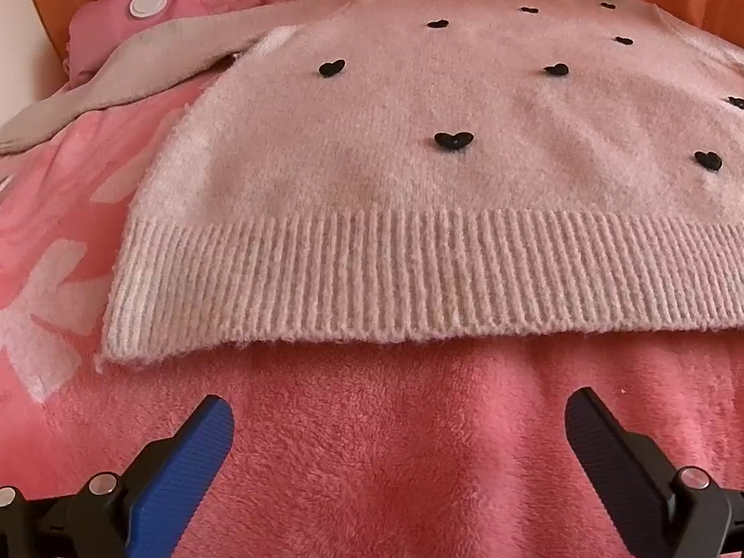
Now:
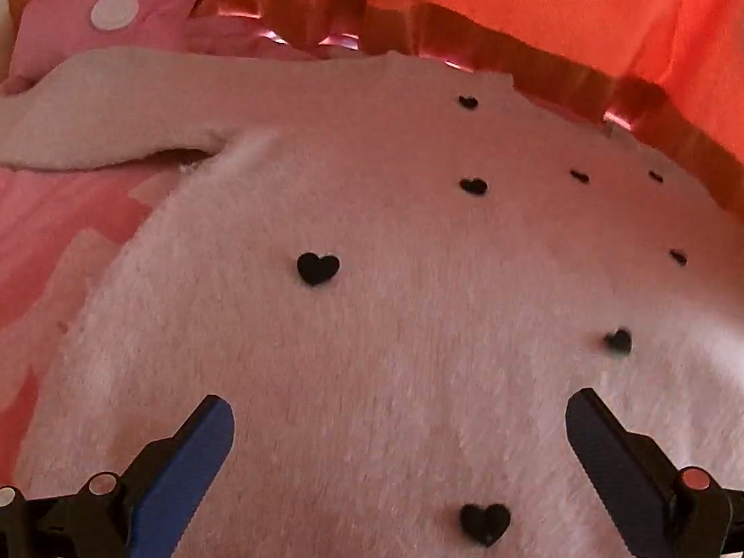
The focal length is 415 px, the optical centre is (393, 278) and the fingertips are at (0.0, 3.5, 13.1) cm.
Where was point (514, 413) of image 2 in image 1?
[471, 101]
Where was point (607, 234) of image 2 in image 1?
[551, 33]
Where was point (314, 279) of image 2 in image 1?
[330, 73]
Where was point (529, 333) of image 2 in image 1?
[481, 74]
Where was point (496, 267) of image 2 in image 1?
[455, 54]
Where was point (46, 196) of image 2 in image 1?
[136, 111]
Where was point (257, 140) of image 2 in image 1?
[279, 33]
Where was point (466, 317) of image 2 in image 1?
[433, 73]
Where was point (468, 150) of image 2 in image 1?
[433, 10]
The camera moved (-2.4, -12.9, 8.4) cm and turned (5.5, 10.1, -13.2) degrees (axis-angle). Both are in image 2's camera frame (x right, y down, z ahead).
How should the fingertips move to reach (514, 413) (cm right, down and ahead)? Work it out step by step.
Same point in image 1: (471, 101)
Lens distortion: too large to triangulate
Depth: about 15.8 cm
Right of the camera: about 4.9 cm
Down from the camera: about 5.5 cm
Offset = (right, down, depth) - fingertips = (4.9, 5.5, 15.8) - (0.0, 3.5, 13.1) = (4.9, 2.0, 2.7) cm
Between the fingers? no
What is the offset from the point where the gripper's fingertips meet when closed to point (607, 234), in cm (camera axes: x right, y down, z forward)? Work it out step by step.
Same point in image 1: (551, 33)
Lens distortion: too large to triangulate
Depth: about 26.6 cm
Right of the camera: about 15.2 cm
Down from the camera: about -3.2 cm
Offset = (right, down, depth) - fingertips = (15.2, -3.2, 26.6) - (0.0, 3.5, 13.1) = (15.2, -6.7, 13.5) cm
Between the fingers? no
